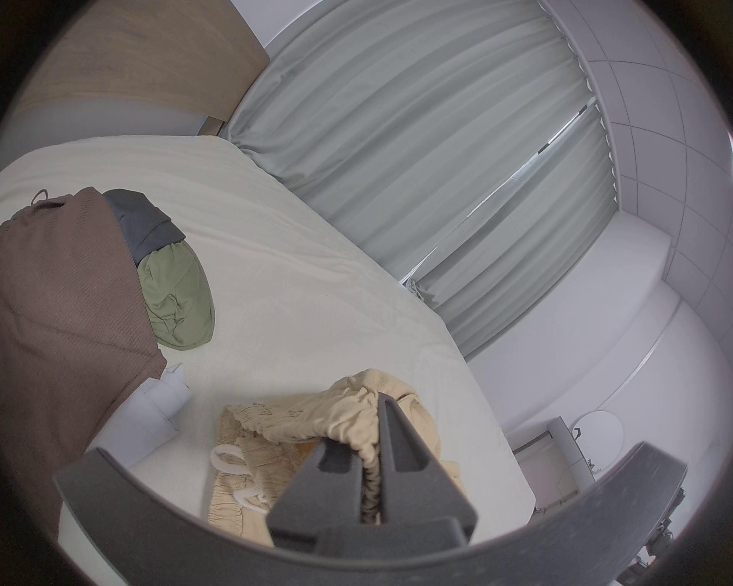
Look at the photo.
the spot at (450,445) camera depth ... 0.4 meters
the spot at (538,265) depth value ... 1.4 meters
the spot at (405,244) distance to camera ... 1.2 meters
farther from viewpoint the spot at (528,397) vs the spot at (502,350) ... the spot at (502,350)
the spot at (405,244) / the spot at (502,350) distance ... 1.6 meters
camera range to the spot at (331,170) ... 1.0 meters
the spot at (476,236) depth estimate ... 1.2 meters
